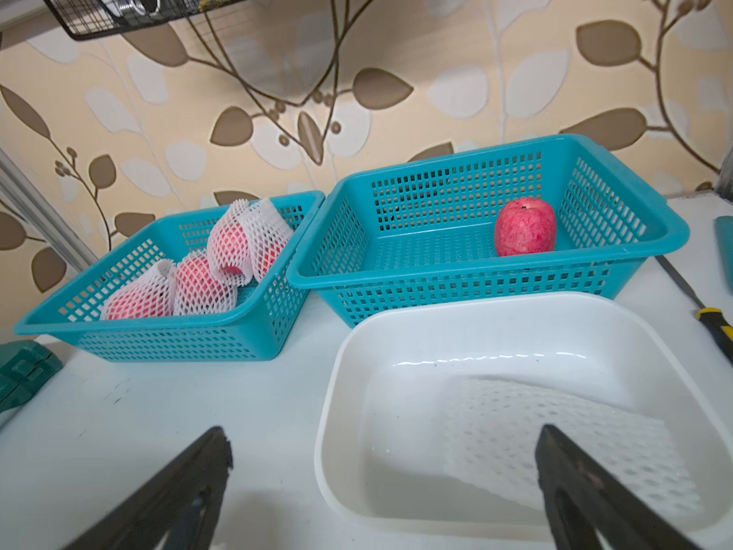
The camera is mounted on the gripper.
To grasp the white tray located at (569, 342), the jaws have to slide right.
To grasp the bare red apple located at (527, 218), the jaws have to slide right.
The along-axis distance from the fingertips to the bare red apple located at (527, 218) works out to twenty-seven centimetres.
